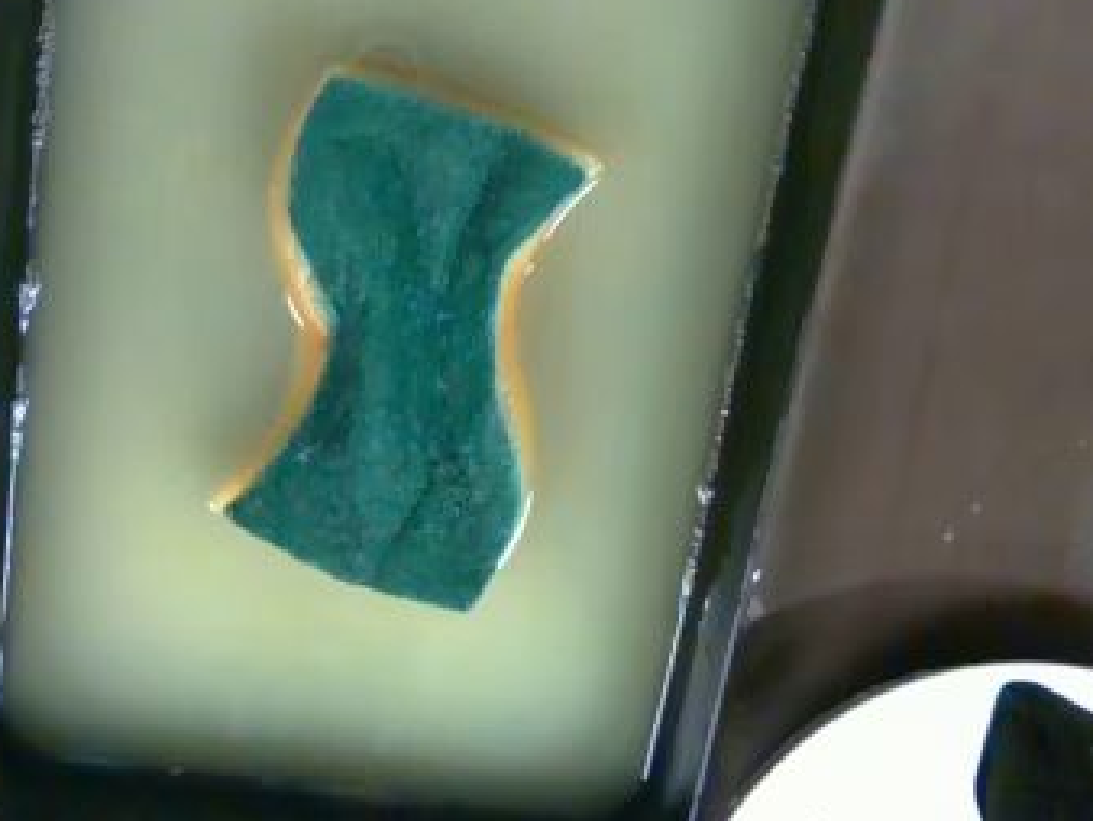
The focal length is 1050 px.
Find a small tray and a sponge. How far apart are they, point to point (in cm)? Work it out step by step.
Small tray: at (33, 793), depth ≈ 29.8 cm
Sponge: at (428, 192), depth ≈ 25.2 cm
Offset across the image ≈ 20.0 cm
Depth offset = 29.8 − 25.2 = 4.6 cm
Total distance = √(offset across the image² + depth offset²) = √(20.0² + 4.6²) = 20.5 cm
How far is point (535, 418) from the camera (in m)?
0.283
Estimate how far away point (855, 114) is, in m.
0.270
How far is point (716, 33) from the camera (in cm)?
26.4
